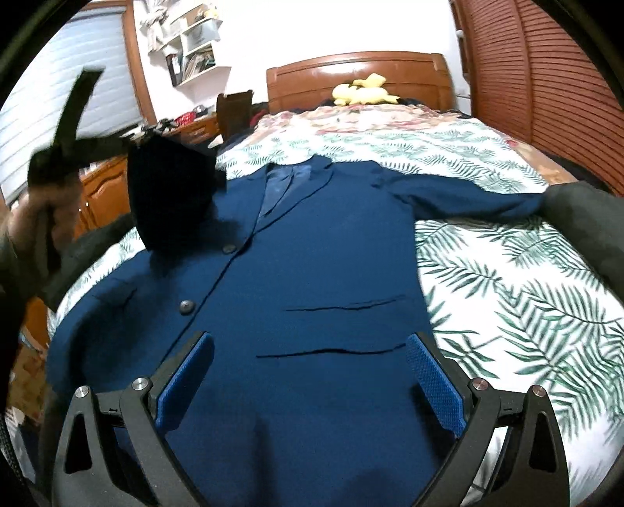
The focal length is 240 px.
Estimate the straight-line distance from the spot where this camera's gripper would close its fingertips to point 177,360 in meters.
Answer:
0.072

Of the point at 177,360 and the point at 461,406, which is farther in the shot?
the point at 177,360

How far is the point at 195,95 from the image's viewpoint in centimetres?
171.7

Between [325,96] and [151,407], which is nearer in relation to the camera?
[151,407]

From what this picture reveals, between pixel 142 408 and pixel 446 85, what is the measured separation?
212.3 cm

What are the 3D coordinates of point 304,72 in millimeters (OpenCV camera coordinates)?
(-24, -1494, 1495)

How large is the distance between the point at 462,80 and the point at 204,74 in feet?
6.915

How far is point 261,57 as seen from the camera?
1.488 meters

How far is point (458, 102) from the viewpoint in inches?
51.00

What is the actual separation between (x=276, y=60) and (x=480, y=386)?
2254mm

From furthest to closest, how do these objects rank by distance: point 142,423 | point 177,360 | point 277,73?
point 277,73 > point 177,360 > point 142,423

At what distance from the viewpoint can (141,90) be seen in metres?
1.249

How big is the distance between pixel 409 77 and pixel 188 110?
1.981 meters

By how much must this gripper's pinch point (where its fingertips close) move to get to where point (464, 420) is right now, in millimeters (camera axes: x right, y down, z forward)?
(48, 14, -78)

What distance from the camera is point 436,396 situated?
74mm

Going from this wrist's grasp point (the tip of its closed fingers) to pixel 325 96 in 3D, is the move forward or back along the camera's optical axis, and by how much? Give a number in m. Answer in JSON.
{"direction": "forward", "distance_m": 1.424}

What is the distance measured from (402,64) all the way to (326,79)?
1.998 feet

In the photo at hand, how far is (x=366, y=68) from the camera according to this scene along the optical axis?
1.356 meters

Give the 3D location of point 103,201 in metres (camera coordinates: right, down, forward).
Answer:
(-1.071, -0.315, 0.908)

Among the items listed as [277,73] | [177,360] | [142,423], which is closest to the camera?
[142,423]

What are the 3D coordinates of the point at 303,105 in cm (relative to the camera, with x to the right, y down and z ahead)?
(-2.7, -122.2, 162.8)

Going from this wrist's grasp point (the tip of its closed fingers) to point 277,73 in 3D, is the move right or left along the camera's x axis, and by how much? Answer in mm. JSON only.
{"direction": "left", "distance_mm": 248}

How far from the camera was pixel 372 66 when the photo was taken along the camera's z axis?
4.386 ft

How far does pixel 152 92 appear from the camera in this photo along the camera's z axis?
1.378 m

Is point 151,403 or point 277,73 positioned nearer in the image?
point 151,403

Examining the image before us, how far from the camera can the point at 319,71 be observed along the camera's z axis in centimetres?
146.4

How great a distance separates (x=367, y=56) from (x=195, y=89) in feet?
5.011
